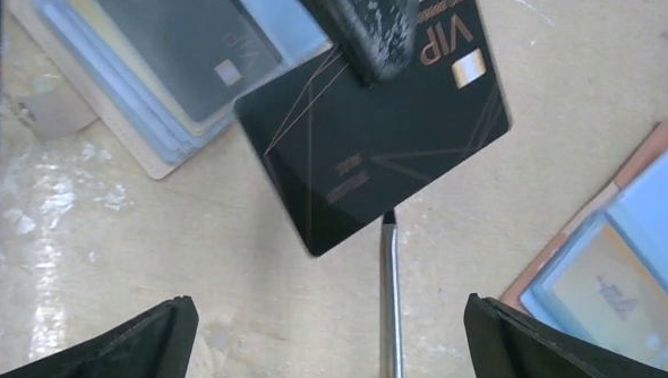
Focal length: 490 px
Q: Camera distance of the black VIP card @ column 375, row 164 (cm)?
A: 14.9cm
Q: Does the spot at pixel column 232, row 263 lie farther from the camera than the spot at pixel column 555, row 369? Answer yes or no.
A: yes
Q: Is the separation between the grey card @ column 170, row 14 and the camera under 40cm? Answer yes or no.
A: yes
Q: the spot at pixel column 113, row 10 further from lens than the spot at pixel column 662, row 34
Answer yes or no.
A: no
